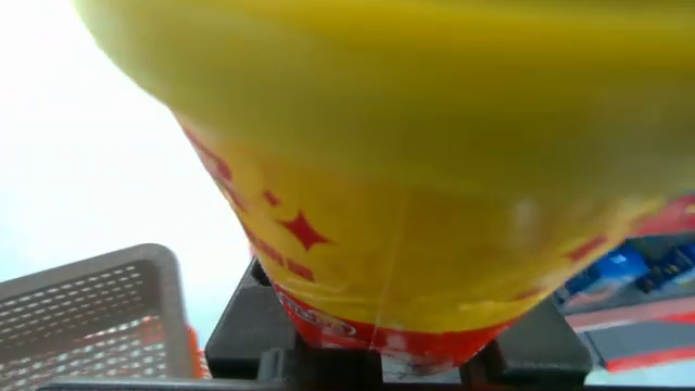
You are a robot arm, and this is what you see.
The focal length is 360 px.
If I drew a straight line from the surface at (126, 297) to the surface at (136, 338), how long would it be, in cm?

4.5cm

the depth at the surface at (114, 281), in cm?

33.9cm

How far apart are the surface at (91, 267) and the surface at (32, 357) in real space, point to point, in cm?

11.0cm

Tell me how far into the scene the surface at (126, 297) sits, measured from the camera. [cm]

35.0cm

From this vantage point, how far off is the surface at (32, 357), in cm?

33.9cm

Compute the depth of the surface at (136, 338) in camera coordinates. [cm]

35.7cm

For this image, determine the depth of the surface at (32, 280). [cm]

31.6cm

